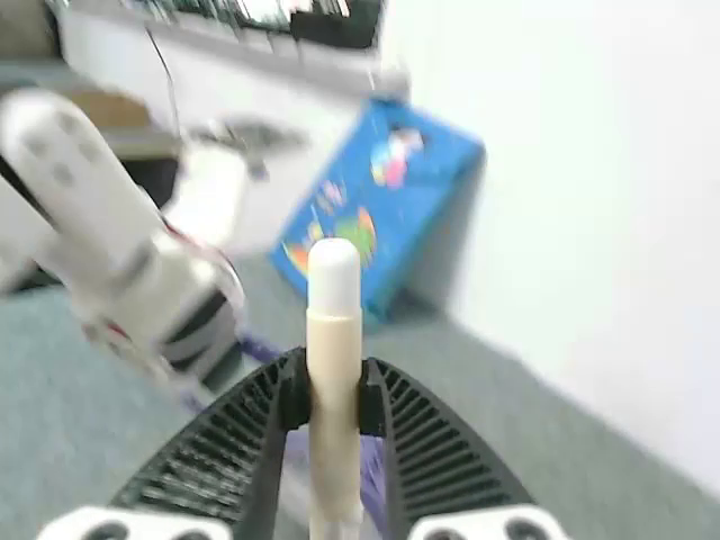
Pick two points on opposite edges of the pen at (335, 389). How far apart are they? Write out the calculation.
Real size ≈ 1.2 cm
Opposite edges: (311, 389), (357, 389)
Size in the image = 357 - 311 = 46 px
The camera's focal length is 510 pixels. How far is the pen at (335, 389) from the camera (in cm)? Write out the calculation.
Distance from the camera = focal length × real size / size in the image = 510 × 1.2 / 46 = 13.3 cm
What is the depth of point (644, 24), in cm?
42.8
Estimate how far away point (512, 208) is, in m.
0.556
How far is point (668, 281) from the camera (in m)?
0.447
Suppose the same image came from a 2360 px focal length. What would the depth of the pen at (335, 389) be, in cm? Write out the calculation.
Distance from the camera = focal length × real size / size in the image = 2360 × 1.2 / 46 = 61.6 cm
